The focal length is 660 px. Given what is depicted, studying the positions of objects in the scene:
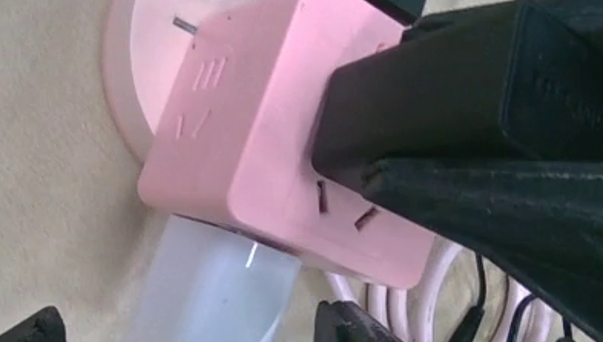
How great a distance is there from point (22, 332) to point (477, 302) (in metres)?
0.230

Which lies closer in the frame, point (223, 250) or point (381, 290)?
point (223, 250)

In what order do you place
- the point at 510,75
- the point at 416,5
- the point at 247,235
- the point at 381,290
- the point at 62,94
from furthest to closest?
1. the point at 381,290
2. the point at 62,94
3. the point at 416,5
4. the point at 247,235
5. the point at 510,75

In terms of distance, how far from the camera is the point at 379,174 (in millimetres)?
124

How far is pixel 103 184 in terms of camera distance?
210 mm

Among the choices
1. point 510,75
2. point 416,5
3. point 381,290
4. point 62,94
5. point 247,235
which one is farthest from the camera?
point 381,290

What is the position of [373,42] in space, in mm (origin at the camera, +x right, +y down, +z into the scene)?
(16, -30, 157)

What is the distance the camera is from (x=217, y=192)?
14.1 centimetres

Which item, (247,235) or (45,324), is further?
(247,235)

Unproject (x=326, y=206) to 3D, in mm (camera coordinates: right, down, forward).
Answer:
(5, 8, 150)

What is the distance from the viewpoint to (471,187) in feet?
0.373

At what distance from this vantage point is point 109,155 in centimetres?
21.1

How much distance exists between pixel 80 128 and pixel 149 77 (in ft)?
0.117

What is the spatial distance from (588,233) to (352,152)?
0.045 metres

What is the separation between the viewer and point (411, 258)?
16.3 cm

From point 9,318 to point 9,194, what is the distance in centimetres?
3.9

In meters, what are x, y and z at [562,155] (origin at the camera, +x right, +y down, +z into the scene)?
(0.043, -0.002, 0.113)

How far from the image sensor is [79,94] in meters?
0.205

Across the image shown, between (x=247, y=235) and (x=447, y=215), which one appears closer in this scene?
(x=447, y=215)

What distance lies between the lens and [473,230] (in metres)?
0.122

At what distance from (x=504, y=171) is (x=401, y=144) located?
0.062 ft

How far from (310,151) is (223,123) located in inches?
0.84

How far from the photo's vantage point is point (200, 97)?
6.48 inches
